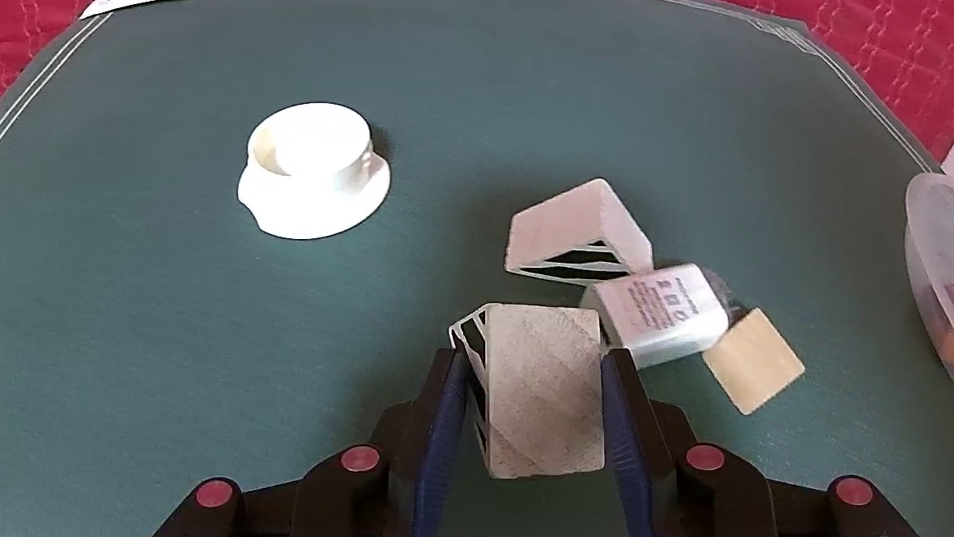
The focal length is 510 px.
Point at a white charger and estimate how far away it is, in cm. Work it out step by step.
Pixel: (658, 323)
Edges: (646, 273), (669, 361)
Size in the image = √((669 − 646)² + (361 − 273)²) = 91 px
True size ≈ 3.0 cm
Depth = focal length × true size ÷ size in the image = 510 × 3.0 ÷ 91 = 16.8 cm
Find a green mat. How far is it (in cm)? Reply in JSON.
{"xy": [126, 311], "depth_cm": 13.4}
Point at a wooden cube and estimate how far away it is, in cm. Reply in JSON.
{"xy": [753, 370], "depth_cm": 16.3}
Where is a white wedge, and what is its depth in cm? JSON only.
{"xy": [580, 229], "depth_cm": 17.6}
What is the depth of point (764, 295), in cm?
20.4
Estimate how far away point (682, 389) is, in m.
0.163
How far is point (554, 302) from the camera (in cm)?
17.9
